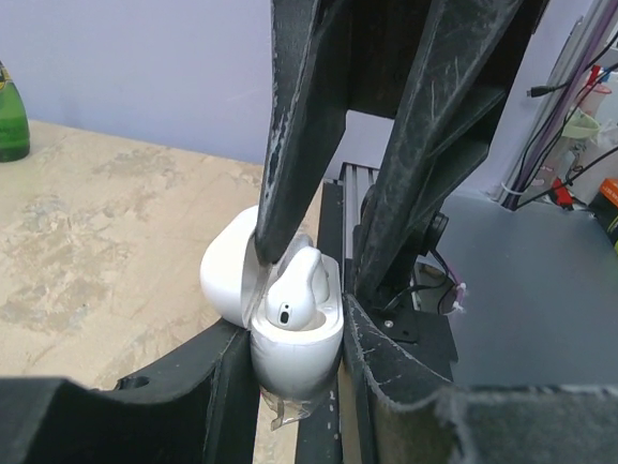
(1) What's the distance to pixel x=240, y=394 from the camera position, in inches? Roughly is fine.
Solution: approx. 4 in
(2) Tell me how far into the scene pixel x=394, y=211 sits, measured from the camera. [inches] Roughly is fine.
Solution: approx. 4 in
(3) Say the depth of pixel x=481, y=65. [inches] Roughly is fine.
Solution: approx. 4 in
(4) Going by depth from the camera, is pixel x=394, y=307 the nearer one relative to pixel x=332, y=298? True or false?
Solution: false
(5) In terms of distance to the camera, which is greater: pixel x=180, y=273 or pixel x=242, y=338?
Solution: pixel x=180, y=273
